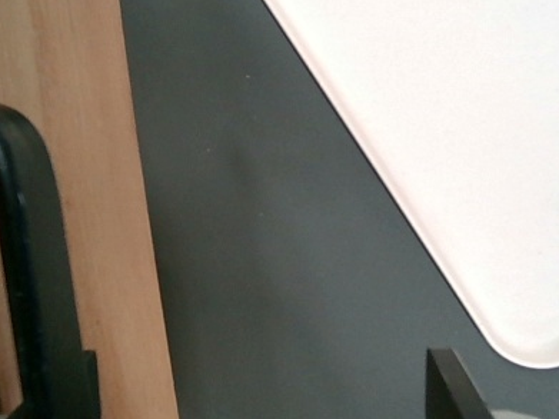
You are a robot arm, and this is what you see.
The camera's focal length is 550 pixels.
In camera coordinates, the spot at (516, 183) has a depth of 333 millimetres.
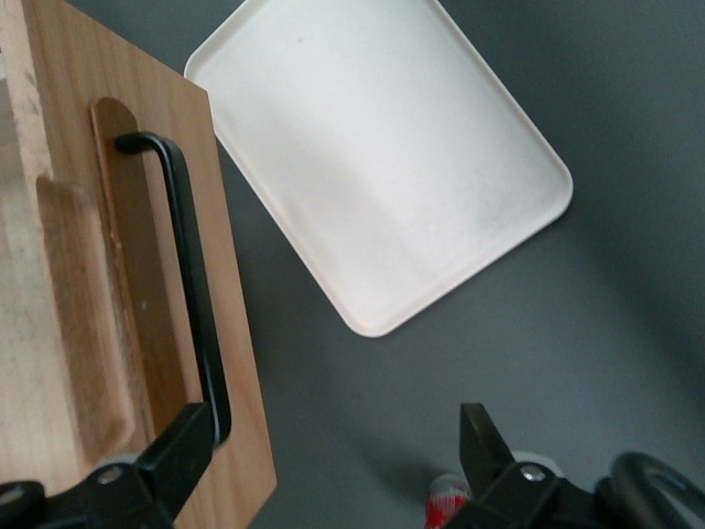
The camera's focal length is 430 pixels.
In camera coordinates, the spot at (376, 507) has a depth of 482 millimetres.
